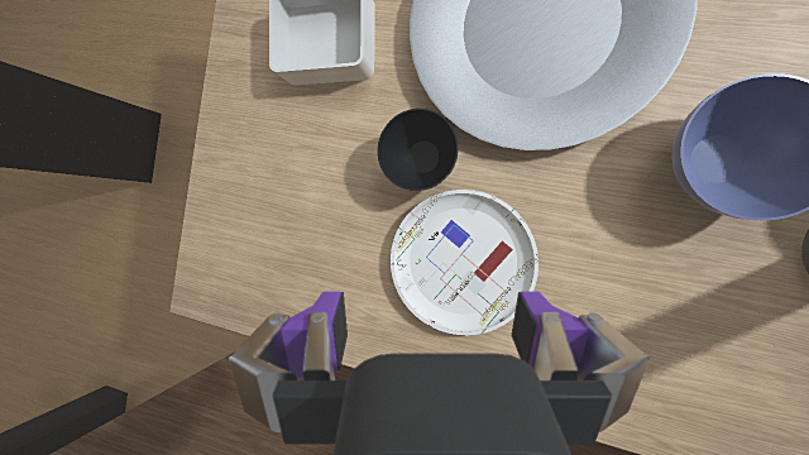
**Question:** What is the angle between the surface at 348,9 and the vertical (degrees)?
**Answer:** Roughly 90°

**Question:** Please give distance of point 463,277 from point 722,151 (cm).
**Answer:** Roughly 27cm

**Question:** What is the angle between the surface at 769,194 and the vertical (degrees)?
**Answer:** Roughly 37°

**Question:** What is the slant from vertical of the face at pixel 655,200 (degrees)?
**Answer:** Roughly 90°

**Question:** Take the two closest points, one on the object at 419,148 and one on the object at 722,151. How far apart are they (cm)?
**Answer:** Roughly 18cm

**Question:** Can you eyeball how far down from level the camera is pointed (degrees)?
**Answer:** Roughly 78°

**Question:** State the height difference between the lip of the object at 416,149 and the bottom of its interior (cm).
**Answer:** Roughly 4cm

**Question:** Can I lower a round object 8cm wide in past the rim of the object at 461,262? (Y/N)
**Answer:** Y

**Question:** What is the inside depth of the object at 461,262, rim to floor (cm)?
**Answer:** Roughly 1cm

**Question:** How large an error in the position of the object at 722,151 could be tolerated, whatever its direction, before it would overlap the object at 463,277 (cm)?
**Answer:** Roughly 13cm

